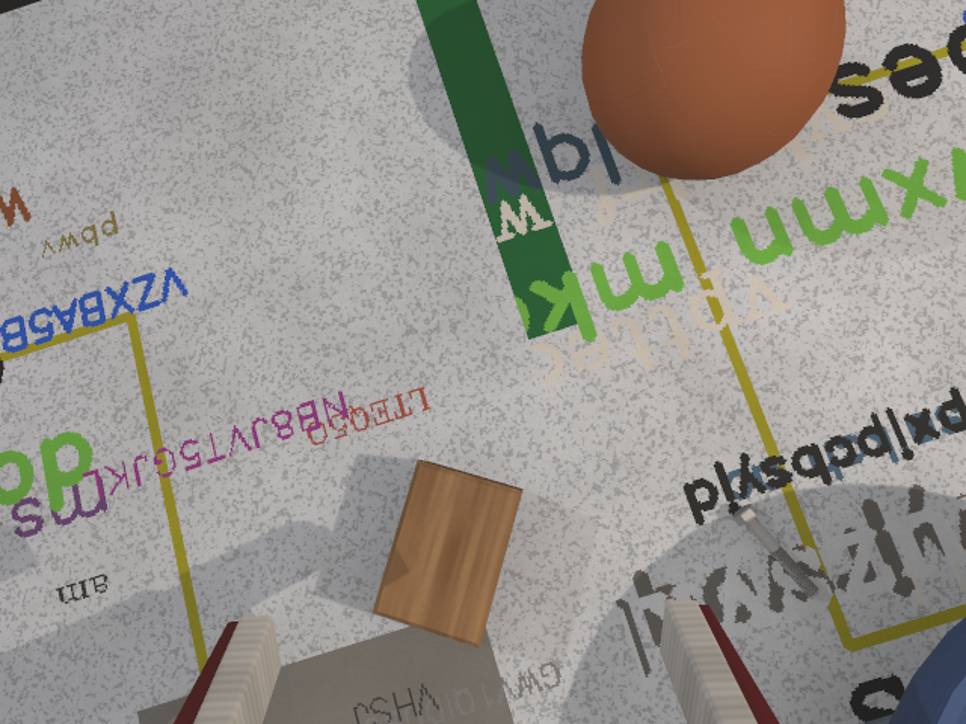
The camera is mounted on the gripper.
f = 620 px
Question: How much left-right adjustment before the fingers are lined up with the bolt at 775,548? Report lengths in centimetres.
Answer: 9.0 right

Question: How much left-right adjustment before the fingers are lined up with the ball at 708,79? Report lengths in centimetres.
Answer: 6.0 right

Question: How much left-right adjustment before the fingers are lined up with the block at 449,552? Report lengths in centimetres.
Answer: 0.5 left

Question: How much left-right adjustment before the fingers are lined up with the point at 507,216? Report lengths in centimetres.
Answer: 1.5 right

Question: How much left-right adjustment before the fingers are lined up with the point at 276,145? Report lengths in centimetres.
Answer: 6.6 left

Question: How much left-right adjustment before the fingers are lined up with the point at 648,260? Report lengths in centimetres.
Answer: 6.1 right

